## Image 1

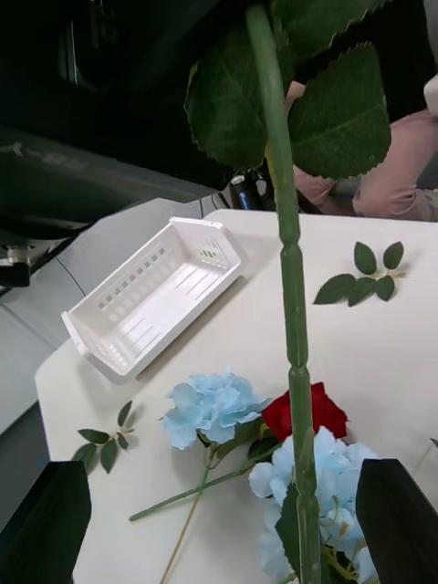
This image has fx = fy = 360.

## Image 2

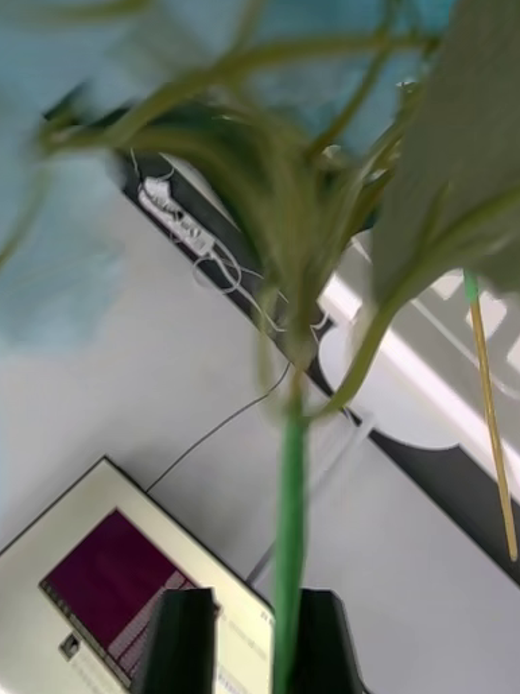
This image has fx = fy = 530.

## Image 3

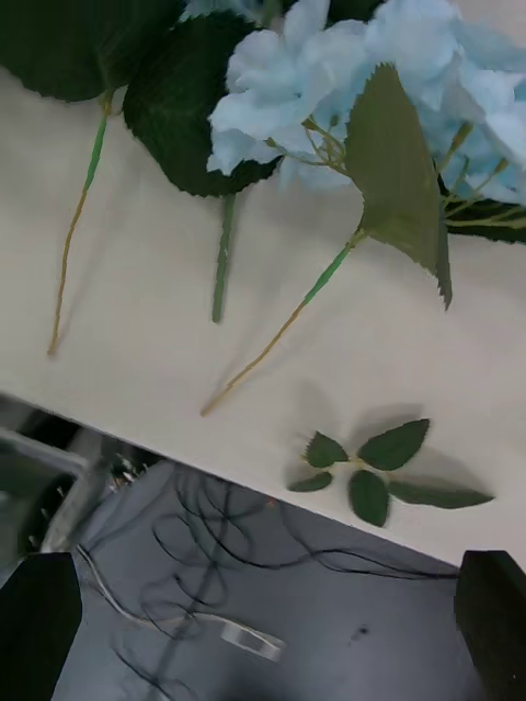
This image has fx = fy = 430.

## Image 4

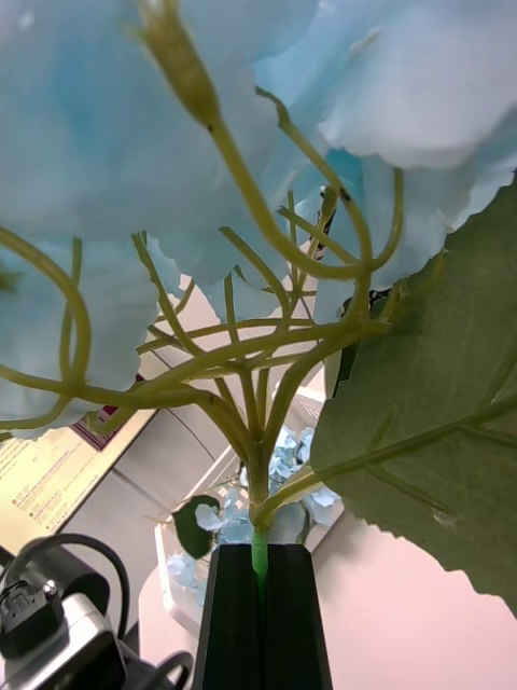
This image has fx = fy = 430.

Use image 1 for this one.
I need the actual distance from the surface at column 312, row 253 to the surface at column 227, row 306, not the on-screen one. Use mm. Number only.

194

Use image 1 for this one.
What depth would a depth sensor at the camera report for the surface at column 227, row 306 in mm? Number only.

714

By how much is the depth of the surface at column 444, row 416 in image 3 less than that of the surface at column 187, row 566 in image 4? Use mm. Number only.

356

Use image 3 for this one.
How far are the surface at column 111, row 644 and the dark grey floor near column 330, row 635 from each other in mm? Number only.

973

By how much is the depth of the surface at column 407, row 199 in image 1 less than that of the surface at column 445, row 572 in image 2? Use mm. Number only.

509

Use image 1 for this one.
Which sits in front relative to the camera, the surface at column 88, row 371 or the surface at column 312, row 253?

surface at column 312, row 253

